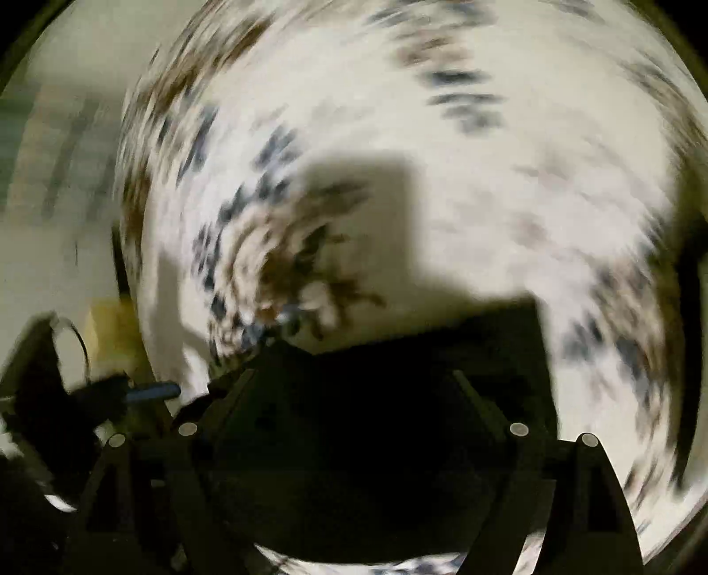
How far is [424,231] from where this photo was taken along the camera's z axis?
121mm

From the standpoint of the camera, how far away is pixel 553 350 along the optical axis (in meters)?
0.10

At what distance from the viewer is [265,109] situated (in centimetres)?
14.3

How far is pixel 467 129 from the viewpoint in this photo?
0.10 m

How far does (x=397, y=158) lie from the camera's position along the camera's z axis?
4.71 inches

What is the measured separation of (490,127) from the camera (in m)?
0.10

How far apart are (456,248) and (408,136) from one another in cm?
6.1

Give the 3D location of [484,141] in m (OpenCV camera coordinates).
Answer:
(0.064, -0.078, 0.104)

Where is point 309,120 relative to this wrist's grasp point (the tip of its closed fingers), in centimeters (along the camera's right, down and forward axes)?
(-2.6, -14.3, 0.4)

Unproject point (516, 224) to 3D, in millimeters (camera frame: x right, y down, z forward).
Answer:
(75, -36, 105)

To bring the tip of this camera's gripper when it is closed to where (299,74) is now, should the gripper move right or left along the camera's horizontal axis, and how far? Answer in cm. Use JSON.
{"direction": "left", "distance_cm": 3.6}

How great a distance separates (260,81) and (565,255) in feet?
0.73

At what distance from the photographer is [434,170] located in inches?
4.50

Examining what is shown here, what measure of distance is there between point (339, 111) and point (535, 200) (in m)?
0.11

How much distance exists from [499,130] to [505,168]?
22mm

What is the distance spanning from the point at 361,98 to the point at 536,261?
0.12 meters

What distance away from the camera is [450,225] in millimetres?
116

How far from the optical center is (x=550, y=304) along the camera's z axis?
10.2 centimetres

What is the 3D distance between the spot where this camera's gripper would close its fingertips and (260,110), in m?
0.18

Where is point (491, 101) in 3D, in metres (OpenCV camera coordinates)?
(0.072, -0.104, 0.098)
